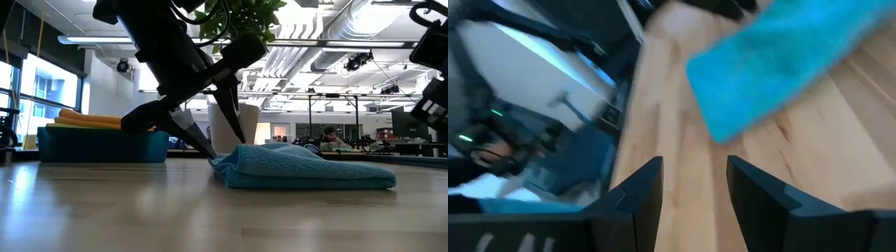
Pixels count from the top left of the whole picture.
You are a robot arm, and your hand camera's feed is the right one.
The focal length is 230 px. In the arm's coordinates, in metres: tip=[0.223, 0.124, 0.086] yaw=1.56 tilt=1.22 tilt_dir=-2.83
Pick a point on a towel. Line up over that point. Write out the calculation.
Towel: pixel (783, 63)
Going straight down, the gripper lands at: (782, 222)
Error right in the picture ≈ 0.052 m
Error up in the picture ≈ 0.142 m
Picture right, in the arm's axes = (cos(yaw), sin(yaw)) = (cos(1.56), sin(1.56)) = (0.011, 1.000)
Picture up, in the arm's axes = (-sin(yaw), cos(yaw)) = (-1.000, 0.011)
Move = error right × picture right + error up × picture up = 0.052 × (0.011, 1.000) + 0.142 × (-1.000, 0.011) = (-0.141, 0.054) m
Target = tip + move = (0.223, 0.124) + (-0.141, 0.054) = (0.082, 0.178) m
Distance to move = √((-0.141)² + 0.054²) = 0.151 m
Lined up before the move (within 0.02 m)? 0.151 ≥ 0.02, so no
